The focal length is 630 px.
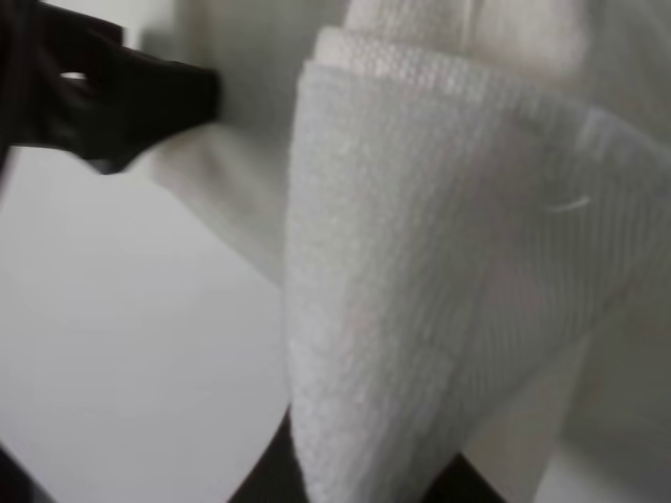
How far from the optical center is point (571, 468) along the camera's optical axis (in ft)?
0.729

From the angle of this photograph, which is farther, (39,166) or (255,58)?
(39,166)

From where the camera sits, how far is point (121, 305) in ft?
1.333

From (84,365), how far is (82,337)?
21 mm

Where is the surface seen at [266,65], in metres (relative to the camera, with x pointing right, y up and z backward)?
(-0.029, 0.083, -0.278)

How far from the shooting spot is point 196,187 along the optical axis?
326 mm

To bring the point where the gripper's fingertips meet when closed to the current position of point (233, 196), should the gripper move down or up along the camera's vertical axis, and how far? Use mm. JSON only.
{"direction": "up", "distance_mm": 60}

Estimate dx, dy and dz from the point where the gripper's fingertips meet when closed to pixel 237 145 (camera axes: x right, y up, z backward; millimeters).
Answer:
(-50, 83, -180)

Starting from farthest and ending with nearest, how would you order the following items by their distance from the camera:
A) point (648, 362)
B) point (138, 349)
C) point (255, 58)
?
1. point (138, 349)
2. point (255, 58)
3. point (648, 362)

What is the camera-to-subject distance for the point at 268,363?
322 mm

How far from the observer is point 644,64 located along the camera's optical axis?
190 millimetres

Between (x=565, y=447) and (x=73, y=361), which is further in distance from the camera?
(x=73, y=361)

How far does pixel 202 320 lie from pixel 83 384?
163 millimetres

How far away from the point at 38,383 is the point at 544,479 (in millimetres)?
419

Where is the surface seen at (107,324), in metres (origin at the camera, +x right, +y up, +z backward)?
(-0.149, -0.045, -0.422)

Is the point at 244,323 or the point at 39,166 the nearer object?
the point at 244,323

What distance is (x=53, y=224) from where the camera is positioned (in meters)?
0.444

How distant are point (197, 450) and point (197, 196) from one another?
15.6 cm

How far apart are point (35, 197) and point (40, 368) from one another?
13.9 centimetres

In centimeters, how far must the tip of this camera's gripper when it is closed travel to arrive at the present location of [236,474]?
26.2

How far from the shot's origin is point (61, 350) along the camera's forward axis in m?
0.472

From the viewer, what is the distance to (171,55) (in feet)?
1.055

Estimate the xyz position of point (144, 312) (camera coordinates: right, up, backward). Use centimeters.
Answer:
(-11.6, -3.5, -39.0)

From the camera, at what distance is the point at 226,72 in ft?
0.971

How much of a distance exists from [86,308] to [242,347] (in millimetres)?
160

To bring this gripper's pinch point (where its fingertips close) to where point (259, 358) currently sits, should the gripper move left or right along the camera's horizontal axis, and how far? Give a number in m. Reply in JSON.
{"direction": "left", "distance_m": 0.043}

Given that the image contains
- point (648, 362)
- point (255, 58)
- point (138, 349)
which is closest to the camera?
point (648, 362)
